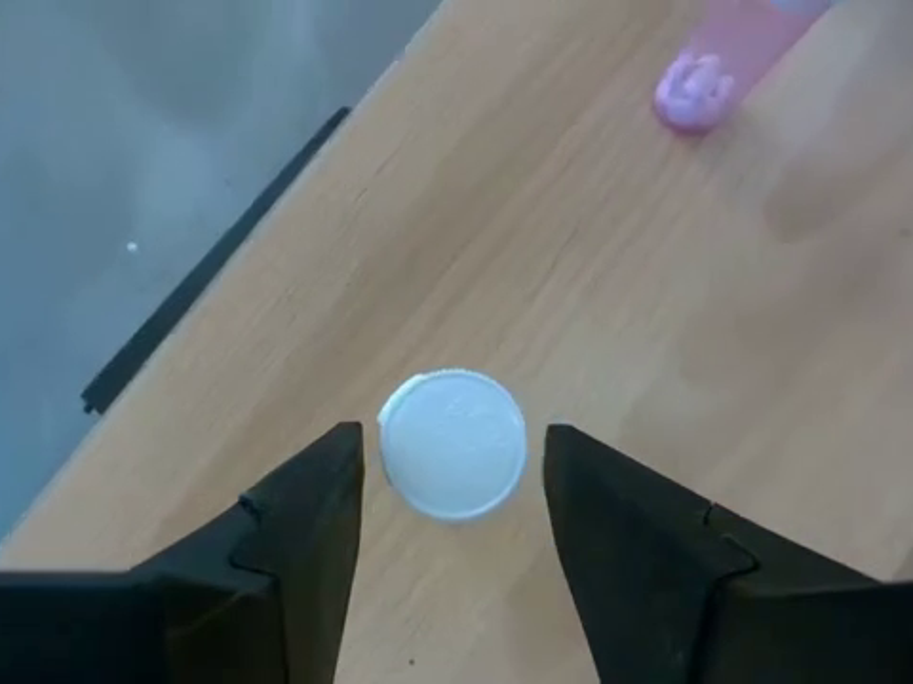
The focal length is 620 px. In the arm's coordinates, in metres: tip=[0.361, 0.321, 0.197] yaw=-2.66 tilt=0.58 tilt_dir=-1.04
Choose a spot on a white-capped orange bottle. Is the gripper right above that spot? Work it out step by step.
White-capped orange bottle: at (451, 441)
Where the gripper would land: (466, 454)
Offset right in the image ≈ -0.002 m
Offset up in the image ≈ 0.002 m
Image right, in the arm's axes = (cos(yaw), sin(yaw)) = (cos(-2.66), sin(-2.66)) = (-0.886, -0.463)
Image up, in the arm's axes = (-sin(yaw), cos(yaw)) = (0.463, -0.886)
Move = offset right × image right + offset up × image up = -0.002 × (-0.886, -0.463) + 0.002 × (0.463, -0.886) = (0.003, -0.001) m
New position = tip + move = (0.361, 0.321) + (0.003, -0.001) = (0.364, 0.320) m
Length of the move = √(0.003² + (-0.001)²) = 0.003 m
Lined up (within 0.02 m)? 0.003 < 0.02, so yes
